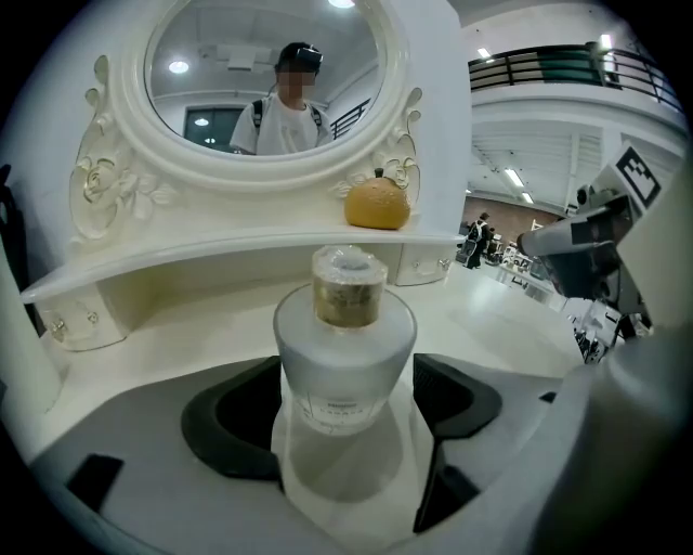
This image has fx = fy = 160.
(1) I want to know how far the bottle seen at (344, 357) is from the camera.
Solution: 7 cm
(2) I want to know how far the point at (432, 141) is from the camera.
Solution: 34 cm
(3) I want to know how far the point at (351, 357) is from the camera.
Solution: 7 cm
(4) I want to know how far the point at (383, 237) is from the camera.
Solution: 19 cm
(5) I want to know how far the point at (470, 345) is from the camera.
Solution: 16 cm
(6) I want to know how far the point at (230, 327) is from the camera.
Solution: 15 cm
